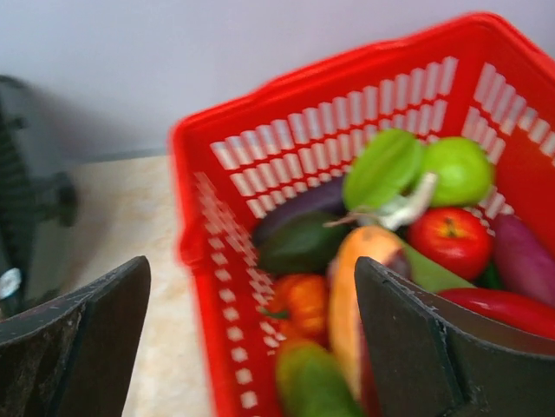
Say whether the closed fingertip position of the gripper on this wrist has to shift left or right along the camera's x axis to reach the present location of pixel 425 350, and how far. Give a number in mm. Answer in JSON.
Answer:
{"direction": "right", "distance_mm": 44}

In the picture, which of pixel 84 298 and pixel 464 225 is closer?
pixel 84 298

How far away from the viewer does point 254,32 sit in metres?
0.50

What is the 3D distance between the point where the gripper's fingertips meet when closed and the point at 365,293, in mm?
44

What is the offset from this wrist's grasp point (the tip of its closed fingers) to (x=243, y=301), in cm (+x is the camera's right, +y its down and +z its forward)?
(-2.0, 5.8, 16.8)

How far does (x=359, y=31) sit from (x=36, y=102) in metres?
0.54

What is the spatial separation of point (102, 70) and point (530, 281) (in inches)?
23.73

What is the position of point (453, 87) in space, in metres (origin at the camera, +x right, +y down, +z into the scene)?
(0.181, -0.124, 0.391)

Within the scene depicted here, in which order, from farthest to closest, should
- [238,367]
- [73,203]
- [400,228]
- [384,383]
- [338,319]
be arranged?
[73,203] → [400,228] → [338,319] → [238,367] → [384,383]

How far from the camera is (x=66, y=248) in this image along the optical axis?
47.0 cm

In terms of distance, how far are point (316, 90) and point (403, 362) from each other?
11.63 inches

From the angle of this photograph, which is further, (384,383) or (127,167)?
(127,167)

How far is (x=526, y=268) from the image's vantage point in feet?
1.08

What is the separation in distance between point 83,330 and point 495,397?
87mm

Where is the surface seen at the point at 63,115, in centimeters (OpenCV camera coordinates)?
(-38.1, -16.4, 64.9)

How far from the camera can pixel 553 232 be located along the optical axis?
341mm

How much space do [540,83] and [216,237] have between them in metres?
0.29

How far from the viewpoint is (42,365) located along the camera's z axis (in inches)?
2.77

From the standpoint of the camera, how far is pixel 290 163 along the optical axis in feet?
1.38

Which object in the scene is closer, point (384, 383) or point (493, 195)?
point (384, 383)

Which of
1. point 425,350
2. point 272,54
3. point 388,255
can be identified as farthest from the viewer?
point 272,54

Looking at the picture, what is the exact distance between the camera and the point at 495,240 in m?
0.36

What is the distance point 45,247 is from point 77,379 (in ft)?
1.42

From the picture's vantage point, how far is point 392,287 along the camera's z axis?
0.361 ft

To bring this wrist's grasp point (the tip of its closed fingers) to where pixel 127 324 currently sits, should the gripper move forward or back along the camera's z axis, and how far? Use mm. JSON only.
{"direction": "back", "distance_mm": 31}

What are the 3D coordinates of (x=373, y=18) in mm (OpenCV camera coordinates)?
(120, -239, 477)

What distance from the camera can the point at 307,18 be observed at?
0.48 m
